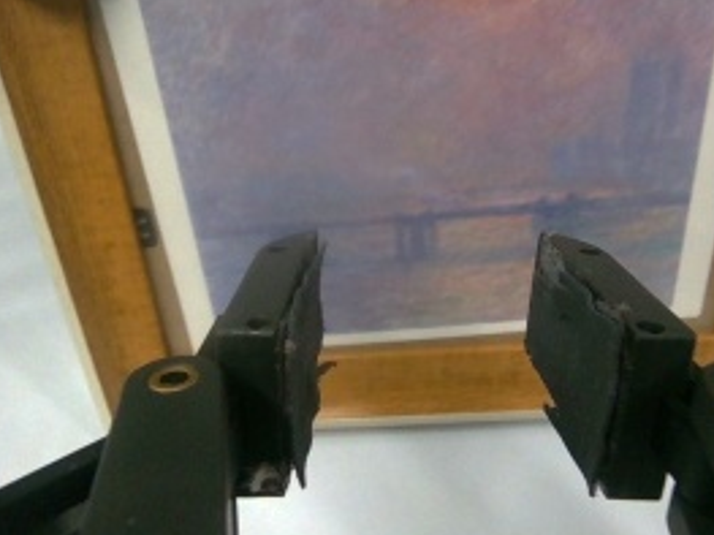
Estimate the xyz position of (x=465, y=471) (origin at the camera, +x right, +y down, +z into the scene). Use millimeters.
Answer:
(39, 73, 213)

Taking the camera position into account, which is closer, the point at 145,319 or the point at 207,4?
the point at 207,4

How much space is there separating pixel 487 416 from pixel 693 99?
12.5 centimetres

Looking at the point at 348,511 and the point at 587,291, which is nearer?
the point at 587,291

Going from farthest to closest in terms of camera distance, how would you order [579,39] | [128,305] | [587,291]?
1. [128,305]
2. [579,39]
3. [587,291]

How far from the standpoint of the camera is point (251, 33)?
0.16m

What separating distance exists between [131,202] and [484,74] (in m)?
0.11

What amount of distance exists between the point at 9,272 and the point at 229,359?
0.26 metres

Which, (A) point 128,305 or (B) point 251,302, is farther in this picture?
(A) point 128,305

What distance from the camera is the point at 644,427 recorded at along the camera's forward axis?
73 millimetres

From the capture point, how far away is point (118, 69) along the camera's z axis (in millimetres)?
165

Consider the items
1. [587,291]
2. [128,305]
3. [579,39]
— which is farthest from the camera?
[128,305]

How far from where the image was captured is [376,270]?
0.629 feet

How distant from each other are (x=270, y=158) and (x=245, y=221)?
22 mm

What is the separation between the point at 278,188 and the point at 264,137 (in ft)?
0.05

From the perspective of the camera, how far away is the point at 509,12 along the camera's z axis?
0.502ft

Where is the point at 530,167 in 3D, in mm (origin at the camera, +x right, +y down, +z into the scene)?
(51, -30, 173)

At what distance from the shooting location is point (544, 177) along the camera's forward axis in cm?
17.4

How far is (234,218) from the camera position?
186mm

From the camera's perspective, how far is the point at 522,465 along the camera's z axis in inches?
8.38

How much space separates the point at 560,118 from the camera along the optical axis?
6.53 inches

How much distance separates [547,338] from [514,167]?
8.9 centimetres

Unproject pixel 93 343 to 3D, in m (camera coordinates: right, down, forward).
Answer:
(-0.087, 0.025, 0.198)
